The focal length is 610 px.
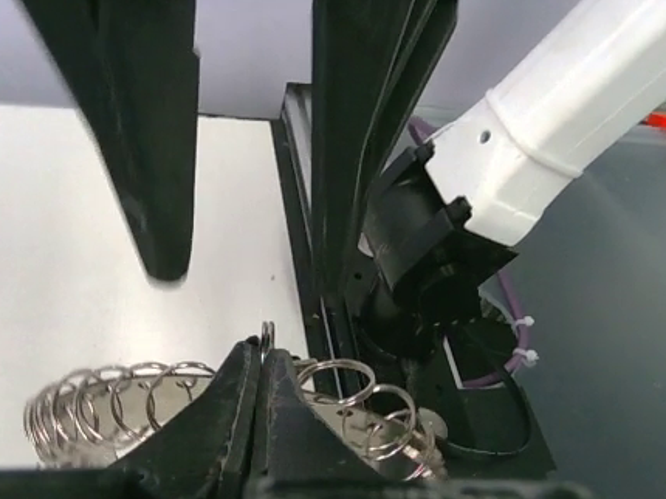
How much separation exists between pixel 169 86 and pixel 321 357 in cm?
32.4

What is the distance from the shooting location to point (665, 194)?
2.244 ft

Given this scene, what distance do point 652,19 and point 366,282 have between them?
0.261 metres

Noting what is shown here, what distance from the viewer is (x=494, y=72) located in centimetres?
67.0

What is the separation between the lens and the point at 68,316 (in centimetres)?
40.7

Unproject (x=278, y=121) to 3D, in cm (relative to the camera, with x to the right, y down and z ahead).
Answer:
(-5.5, -12.6, 61.1)

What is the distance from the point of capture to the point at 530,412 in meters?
0.447

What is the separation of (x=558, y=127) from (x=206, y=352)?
259 millimetres

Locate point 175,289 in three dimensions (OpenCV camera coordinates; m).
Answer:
(-0.117, 0.029, 0.444)

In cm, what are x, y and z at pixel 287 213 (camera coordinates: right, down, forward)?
(-4.0, -3.1, 52.6)

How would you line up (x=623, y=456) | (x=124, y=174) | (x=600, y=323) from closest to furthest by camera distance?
1. (x=124, y=174)
2. (x=623, y=456)
3. (x=600, y=323)

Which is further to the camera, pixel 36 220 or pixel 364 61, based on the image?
pixel 36 220

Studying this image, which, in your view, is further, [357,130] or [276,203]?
[276,203]

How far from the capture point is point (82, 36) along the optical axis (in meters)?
0.110

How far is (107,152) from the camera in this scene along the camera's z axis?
0.123 m

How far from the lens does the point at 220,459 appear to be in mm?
78

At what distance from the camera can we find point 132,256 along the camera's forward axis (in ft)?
1.493

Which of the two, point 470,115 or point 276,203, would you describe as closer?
point 470,115

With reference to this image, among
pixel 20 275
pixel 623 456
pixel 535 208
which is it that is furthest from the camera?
pixel 623 456

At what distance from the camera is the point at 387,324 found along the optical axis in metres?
0.422

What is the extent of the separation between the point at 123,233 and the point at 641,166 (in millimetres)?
567

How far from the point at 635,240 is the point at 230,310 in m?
0.412

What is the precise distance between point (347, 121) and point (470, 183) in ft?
0.742
